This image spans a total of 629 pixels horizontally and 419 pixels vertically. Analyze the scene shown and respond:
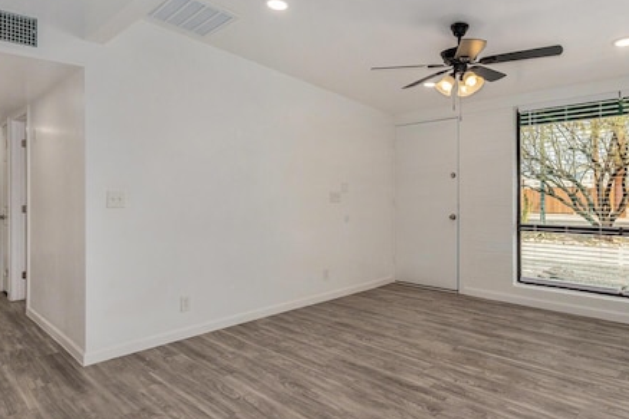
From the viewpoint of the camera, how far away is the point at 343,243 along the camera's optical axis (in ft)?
18.1

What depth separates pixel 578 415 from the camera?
2540mm

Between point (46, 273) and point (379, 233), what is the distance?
12.5 feet

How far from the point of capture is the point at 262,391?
3006 mm

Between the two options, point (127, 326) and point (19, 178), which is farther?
point (19, 178)

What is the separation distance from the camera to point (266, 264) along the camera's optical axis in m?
4.66

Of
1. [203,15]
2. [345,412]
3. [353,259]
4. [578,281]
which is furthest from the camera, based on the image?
[353,259]

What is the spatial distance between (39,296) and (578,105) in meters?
5.84

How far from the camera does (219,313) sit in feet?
14.1

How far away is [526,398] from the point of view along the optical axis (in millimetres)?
2764

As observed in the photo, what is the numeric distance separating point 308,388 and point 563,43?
3.29m

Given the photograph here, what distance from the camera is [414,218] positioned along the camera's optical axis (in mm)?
6048

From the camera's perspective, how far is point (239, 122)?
4.38m

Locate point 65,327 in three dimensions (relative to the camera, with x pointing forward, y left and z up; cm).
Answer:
(395, 209, -99)

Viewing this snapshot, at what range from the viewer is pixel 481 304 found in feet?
16.3

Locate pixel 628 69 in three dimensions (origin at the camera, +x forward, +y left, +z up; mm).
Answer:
(3899, -2978, 1327)

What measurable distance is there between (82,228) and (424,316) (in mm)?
3270

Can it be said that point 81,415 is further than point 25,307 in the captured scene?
No

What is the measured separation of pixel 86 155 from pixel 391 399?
9.37 feet

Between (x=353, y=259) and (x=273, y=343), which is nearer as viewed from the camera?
(x=273, y=343)

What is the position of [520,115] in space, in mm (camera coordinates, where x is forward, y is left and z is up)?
(4964, -2433, 1109)

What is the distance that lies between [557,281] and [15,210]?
20.7ft

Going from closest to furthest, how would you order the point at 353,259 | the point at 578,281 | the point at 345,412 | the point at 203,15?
the point at 345,412 < the point at 203,15 < the point at 578,281 < the point at 353,259
